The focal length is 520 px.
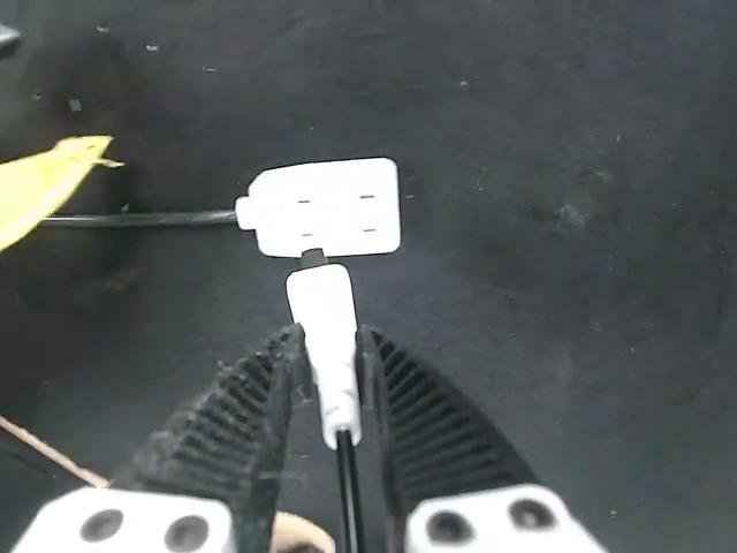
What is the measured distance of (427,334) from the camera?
21.6 cm

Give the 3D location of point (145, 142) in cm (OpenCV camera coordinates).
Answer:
(-7.6, -4.5, 18.5)

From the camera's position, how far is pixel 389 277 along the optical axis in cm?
20.5

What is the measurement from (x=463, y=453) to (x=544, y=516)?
16 mm

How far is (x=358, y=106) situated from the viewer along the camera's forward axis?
0.178 meters

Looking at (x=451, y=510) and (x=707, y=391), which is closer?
(x=451, y=510)

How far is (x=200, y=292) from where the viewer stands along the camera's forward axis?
211 mm

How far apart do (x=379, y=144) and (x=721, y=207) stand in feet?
0.412

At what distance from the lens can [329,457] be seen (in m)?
0.247

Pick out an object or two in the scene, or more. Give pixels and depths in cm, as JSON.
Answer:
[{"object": "white plug", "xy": [324, 297], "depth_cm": 13.1}, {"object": "white socket", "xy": [325, 207], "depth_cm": 17.5}, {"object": "black table", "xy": [576, 173], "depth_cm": 18.5}]

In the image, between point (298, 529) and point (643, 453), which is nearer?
point (643, 453)

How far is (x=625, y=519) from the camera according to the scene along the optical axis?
256mm

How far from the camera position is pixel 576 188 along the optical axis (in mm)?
188

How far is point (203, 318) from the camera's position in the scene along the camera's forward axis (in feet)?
0.710

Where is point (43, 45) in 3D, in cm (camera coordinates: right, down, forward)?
(-10.5, -7.3, 17.2)

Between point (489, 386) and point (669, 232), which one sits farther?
point (489, 386)

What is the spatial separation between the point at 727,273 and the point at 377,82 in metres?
0.151

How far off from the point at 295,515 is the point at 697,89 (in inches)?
9.89
